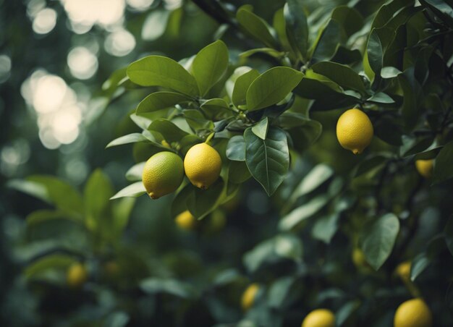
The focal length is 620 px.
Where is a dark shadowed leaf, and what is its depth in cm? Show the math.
Pixel: (267, 158)
Edges: (269, 129), (273, 192)
Size in pixels = √((273 − 269)² + (192 − 129)²) = 63 px
Real size ≈ 7.5 cm
Depth = focal length × real size / size in pixels = 620 × 7.5 / 63 = 73.8 cm
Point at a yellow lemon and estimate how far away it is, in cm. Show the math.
Pixel: (163, 173)
Edges: (150, 196), (174, 153)
Size in pixels = √((174 − 150)² + (196 − 153)²) = 49 px
Real size ≈ 5.9 cm
Depth = focal length × real size / size in pixels = 620 × 5.9 / 49 = 74.7 cm
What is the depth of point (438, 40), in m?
0.809
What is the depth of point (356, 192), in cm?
100.3
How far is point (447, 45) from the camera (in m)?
0.821
